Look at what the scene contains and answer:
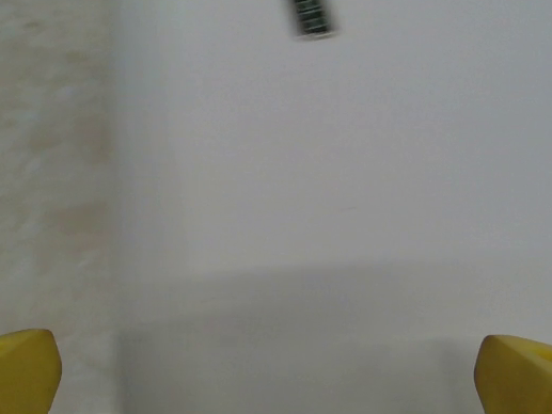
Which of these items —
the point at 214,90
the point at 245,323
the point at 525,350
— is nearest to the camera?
the point at 525,350

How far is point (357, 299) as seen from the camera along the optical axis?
5.04 inches

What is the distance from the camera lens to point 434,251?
0.440 ft

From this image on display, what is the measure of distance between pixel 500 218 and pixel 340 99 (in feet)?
0.222

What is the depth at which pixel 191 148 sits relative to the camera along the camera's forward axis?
0.144m

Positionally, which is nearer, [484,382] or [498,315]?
[484,382]

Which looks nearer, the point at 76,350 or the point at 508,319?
the point at 508,319

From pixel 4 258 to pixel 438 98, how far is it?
0.341 m

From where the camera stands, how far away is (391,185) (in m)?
0.142

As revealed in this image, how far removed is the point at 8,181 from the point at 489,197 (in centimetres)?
37.6

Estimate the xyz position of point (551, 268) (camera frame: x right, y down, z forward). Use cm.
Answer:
(8.6, 1.9, 13.3)

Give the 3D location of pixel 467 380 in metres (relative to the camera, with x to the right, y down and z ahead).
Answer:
(0.055, 0.050, 0.122)

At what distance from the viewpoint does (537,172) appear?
0.478 ft

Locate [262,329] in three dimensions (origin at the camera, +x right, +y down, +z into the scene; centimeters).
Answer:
(-0.4, 3.6, 12.4)

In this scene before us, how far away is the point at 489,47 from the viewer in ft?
0.546

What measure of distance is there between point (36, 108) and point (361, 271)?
1.248ft

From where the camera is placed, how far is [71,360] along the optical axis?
0.306m

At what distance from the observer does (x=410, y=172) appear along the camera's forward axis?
144 millimetres

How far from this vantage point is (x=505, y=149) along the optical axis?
0.149 metres

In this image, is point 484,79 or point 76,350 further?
point 76,350

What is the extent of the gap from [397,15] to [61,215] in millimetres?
305

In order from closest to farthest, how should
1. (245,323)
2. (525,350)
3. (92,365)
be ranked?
(525,350) → (245,323) → (92,365)

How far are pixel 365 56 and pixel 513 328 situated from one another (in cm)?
10.7
